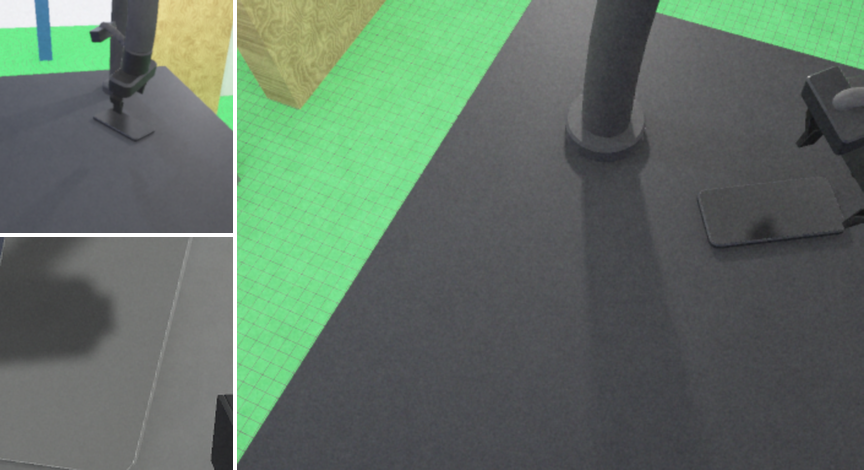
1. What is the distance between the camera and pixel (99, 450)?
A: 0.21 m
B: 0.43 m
A
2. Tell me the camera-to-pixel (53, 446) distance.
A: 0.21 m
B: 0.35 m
A
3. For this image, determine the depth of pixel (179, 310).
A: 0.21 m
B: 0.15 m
A
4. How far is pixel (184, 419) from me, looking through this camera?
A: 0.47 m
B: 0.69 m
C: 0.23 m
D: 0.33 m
C
